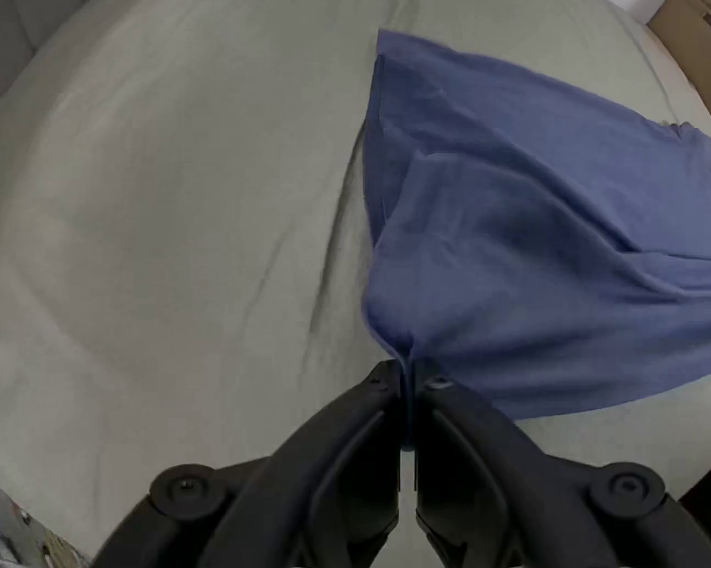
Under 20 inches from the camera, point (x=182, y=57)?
yes

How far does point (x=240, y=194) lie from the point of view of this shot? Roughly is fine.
It's roughly 7 inches from the lens.

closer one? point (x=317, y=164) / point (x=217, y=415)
Point (x=217, y=415), it seems.

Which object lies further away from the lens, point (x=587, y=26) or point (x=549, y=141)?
Point (x=587, y=26) lies farther out.

